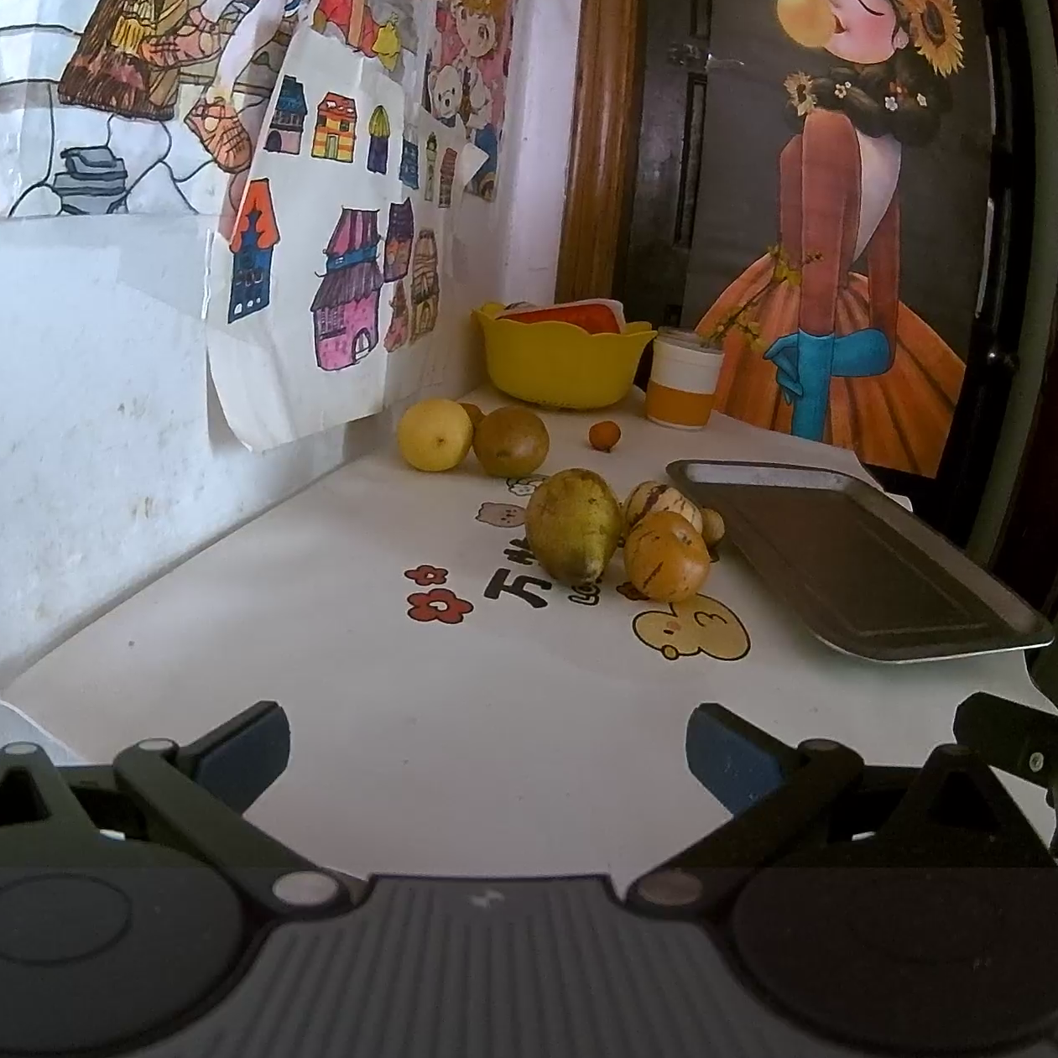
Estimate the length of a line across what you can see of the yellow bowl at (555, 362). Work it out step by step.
Actual size ~ 16.7 cm
Edge pixels: (484, 350), (635, 369)
Size in pixels = sqrt((635 - 484)**2 + (369 - 350)**2) = 152 px
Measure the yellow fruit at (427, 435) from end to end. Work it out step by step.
Actual size ~ 5.4 cm
Edge pixels: (397, 435), (472, 435)
Size in pixels = 472 - 397 = 75 px
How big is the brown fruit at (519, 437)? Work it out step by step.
Actual size ~ 5.6 cm
Edge pixels: (478, 459), (545, 425)
Size in pixels = sqrt((545 - 478)**2 + (459 - 425)**2) = 75 px
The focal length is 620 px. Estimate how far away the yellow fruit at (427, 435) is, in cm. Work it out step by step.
Depth = focal length * actual size / size in pixels = 620 * 5.4 / 75 = 44.6 cm
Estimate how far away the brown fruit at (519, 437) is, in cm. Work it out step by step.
Depth = focal length * actual size / size in pixels = 620 * 5.6 / 75 = 46.3 cm
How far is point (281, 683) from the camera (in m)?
0.229
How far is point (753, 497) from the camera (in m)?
0.482
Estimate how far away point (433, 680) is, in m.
0.243
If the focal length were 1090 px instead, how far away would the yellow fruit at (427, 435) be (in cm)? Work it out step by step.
Depth = focal length * actual size / size in pixels = 1090 * 5.4 / 75 = 78.5 cm
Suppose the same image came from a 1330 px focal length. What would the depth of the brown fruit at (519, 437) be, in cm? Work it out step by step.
Depth = focal length * actual size / size in pixels = 1330 * 5.6 / 75 = 99.3 cm
